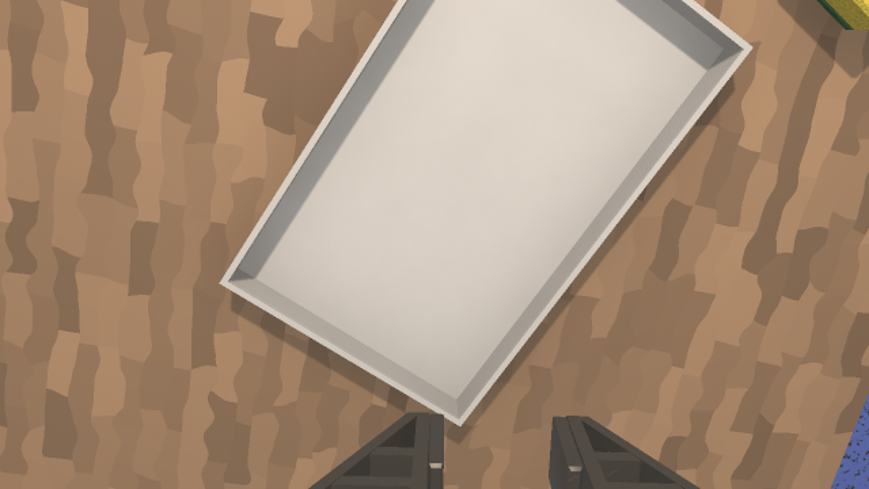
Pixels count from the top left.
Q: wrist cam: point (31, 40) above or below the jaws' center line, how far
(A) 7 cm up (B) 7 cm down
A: (A) 7 cm up
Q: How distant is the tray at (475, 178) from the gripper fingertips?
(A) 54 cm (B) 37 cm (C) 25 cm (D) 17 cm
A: (C) 25 cm
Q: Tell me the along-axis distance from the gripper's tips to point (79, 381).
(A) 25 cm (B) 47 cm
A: (A) 25 cm
